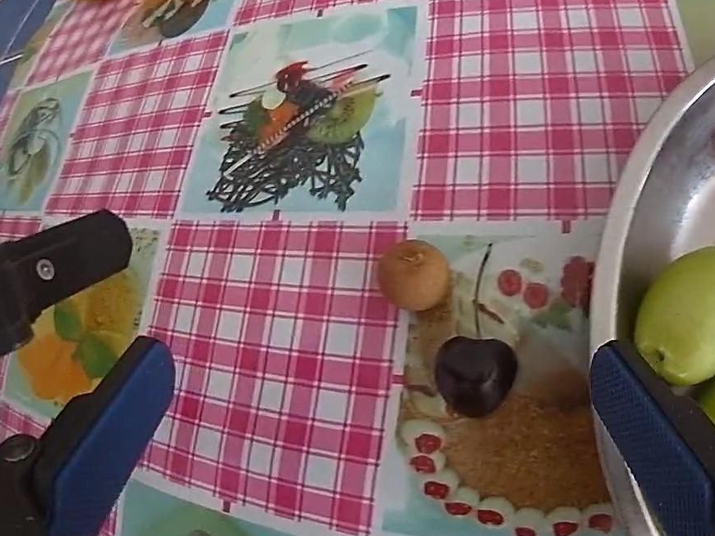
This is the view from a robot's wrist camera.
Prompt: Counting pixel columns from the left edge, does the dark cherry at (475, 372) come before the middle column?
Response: no

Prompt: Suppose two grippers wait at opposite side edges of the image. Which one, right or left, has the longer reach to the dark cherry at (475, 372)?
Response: left

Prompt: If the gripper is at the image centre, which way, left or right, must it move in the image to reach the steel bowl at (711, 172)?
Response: right

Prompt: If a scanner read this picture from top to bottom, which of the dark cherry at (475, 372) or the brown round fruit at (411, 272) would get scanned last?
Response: the dark cherry

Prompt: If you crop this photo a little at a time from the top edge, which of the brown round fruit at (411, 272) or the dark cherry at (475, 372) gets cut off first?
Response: the brown round fruit

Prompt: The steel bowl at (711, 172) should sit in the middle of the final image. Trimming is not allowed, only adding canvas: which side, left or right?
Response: right

